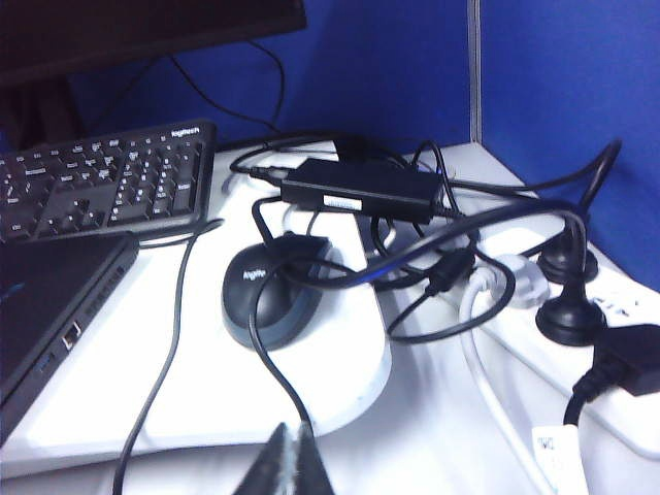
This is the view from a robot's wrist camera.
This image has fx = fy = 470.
viewer distance to pixel (119, 108): 59 cm
pixel (119, 108)–the mouse at (271, 292) distance: 45 cm
sensor-to-mouse at (271, 292) distance: 26 cm
